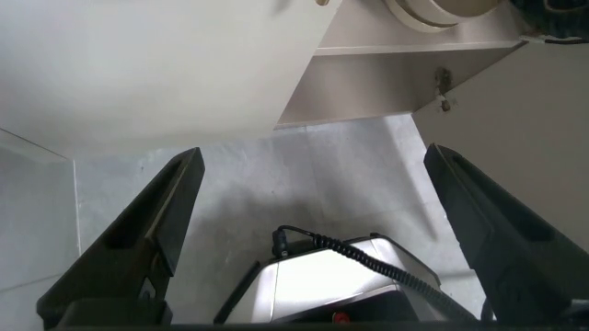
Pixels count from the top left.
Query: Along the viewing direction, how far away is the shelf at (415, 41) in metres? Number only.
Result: 0.440
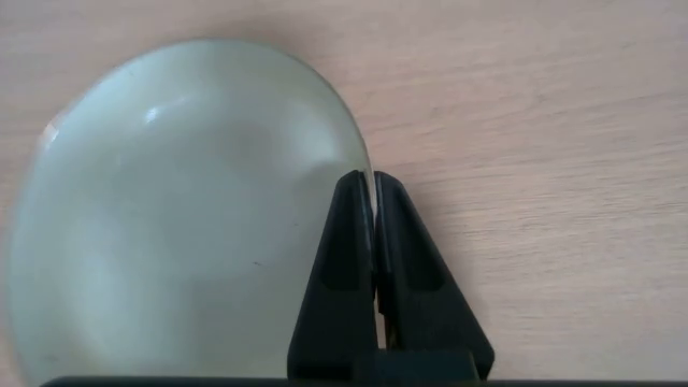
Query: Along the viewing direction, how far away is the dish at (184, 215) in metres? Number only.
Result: 0.161
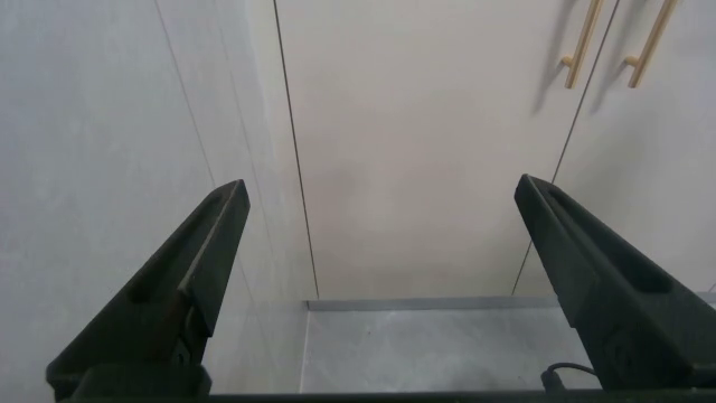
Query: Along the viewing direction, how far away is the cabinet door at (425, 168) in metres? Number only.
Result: 0.669
